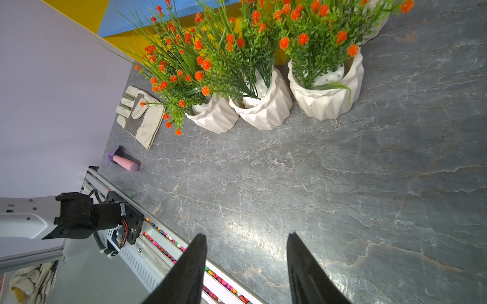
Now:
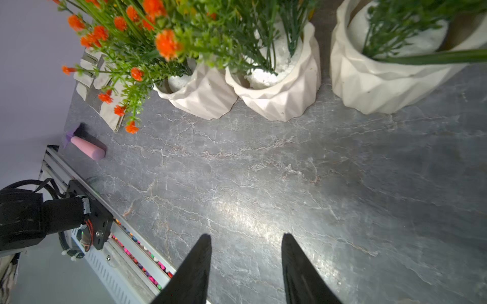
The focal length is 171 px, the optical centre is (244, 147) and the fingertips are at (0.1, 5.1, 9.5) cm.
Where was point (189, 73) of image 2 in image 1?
[206, 102]
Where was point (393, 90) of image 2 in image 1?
[322, 103]
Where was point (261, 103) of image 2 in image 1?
[252, 117]
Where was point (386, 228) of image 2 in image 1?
[339, 193]
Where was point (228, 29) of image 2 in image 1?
[228, 80]
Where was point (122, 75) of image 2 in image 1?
[170, 105]
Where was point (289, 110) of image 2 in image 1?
[270, 121]
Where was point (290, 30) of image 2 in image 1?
[264, 75]
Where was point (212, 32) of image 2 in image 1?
[221, 82]
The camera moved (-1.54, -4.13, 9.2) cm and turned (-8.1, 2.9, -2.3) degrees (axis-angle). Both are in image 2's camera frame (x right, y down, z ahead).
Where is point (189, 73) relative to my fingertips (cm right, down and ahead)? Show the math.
In image 1: (206, 102)
Lens distortion: small
Without the rotation = (206, 102) rotated by (8.1, -2.9, 2.3) degrees = (197, 72)
Disparity in x = 197 - 189 = 8 px, too small to triangulate
Depth by eye ≈ 18.8 cm
Right of the camera ≈ -6.0 cm
Down from the camera ≈ -7.6 cm
From the fingertips = (right, down, depth) - fingertips = (-6.0, -7.6, 18.8) - (0.1, 5.1, 9.5) = (-6.1, -12.7, 9.3) cm
Between the fingers? no
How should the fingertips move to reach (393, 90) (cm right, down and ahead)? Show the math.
In image 1: (322, 103)
Lens distortion: small
Without the rotation = (322, 103) rotated by (8.1, -2.9, 2.3) degrees = (317, 81)
Disparity in x = 317 - 393 = -76 px
Pixels from centre = 317 - 244 = 73 px
Depth = (focal length * move right - pixels from centre * move ahead) / disparity = (171 * (-1.54) - 73 * 9.2) / (-76) = (-263.34 - 671.6) / (-76) = -934.94 / (-76) = 12.3 cm
Right of the camera ≈ 10.7 cm
Down from the camera ≈ -3.8 cm
From the fingertips = (right, down, depth) - fingertips = (10.7, -3.8, 12.3) - (0.1, 5.1, 9.5) = (10.6, -8.9, 2.8) cm
Between the fingers? no
